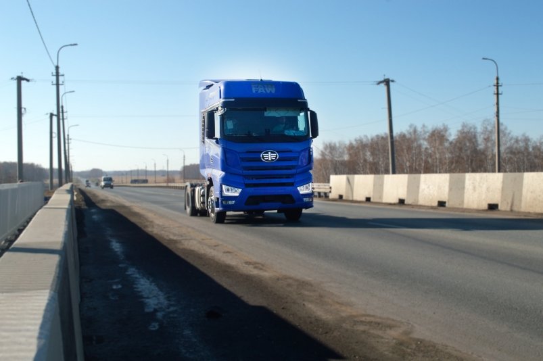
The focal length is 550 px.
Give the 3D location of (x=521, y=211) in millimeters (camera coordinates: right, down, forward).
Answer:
(9339, 1152, 20688)

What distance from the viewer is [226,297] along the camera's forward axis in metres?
7.26

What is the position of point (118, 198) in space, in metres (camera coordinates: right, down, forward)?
(-11.89, 1.39, 43.00)

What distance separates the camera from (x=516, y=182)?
21.0 metres

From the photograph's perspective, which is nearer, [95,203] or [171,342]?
[171,342]

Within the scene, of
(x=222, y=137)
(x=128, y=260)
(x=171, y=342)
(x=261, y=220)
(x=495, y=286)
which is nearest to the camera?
(x=171, y=342)

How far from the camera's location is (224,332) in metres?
5.71

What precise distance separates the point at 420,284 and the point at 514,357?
3.07 metres

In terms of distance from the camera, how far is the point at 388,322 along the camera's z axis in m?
6.04

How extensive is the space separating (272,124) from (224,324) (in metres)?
10.0

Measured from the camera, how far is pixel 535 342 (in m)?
5.26

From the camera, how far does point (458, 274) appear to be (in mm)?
8531

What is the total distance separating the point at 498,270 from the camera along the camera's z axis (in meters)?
8.80

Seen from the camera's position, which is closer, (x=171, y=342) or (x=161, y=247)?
(x=171, y=342)

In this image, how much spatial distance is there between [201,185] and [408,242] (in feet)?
30.2

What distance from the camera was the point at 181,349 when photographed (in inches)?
205

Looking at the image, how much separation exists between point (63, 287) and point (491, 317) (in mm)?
4611

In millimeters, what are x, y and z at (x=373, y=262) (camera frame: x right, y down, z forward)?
(1803, 1450, 9758)

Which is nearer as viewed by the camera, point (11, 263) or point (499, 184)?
point (11, 263)

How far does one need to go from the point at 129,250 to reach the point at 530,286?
25.6 ft

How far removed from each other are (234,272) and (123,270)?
1.94 meters

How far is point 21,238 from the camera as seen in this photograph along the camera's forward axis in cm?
636

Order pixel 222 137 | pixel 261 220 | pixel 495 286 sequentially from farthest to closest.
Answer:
pixel 261 220 → pixel 222 137 → pixel 495 286
